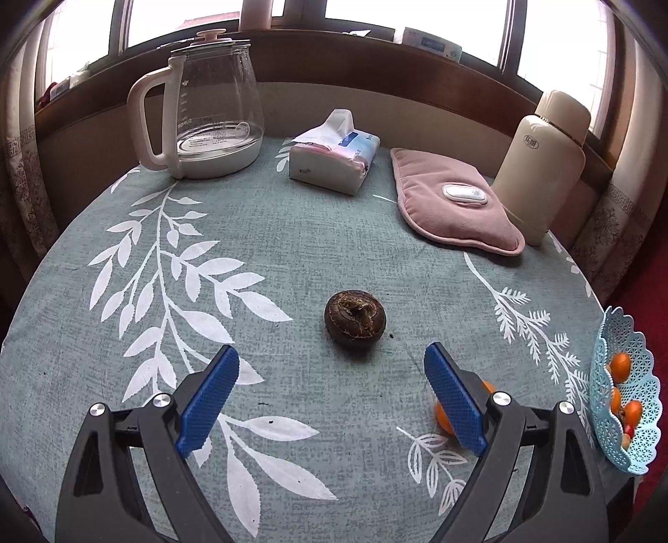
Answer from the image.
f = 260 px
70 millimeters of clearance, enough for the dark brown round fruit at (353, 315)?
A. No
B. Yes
B
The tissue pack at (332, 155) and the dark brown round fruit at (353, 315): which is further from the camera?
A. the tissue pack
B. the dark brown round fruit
A
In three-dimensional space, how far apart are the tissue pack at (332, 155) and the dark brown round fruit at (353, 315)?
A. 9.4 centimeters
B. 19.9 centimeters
B
